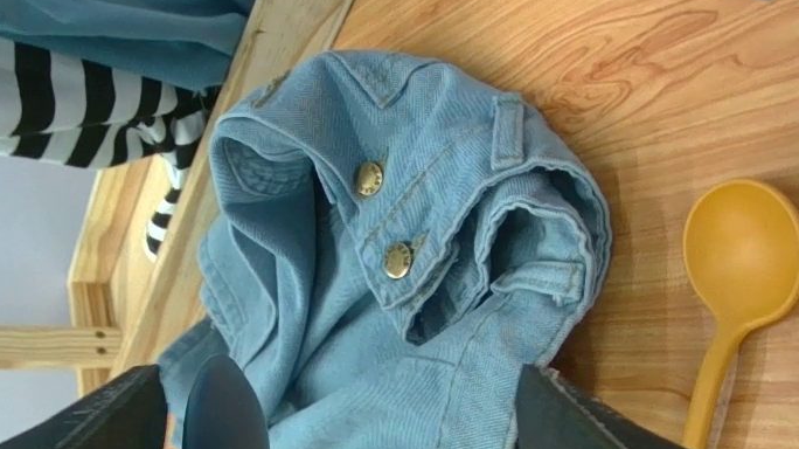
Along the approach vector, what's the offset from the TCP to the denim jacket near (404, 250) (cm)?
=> 14.8 cm.
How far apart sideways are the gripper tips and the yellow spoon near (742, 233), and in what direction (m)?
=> Right by 0.120 m.
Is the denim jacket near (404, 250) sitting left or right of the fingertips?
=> Right.
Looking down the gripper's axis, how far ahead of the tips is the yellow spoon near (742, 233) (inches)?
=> 2.9 in.
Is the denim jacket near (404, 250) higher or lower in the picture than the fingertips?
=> Higher.
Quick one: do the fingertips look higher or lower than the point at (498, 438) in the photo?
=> Higher.
